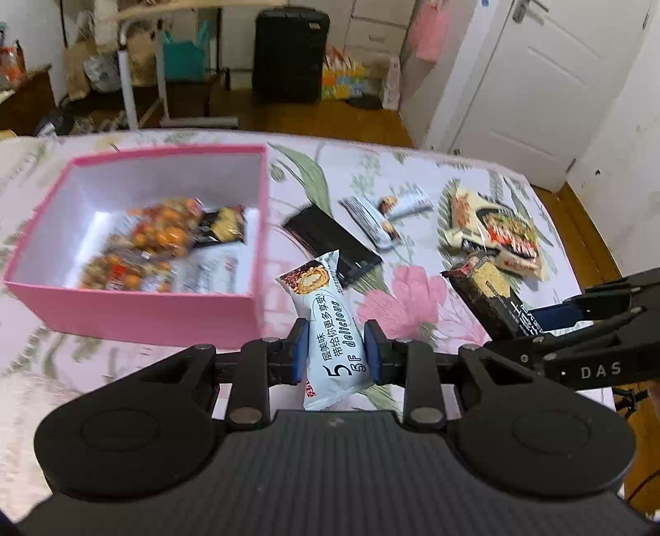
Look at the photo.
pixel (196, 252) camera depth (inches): 14.2
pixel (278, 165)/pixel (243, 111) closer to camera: pixel (278, 165)
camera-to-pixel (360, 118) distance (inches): 60.8
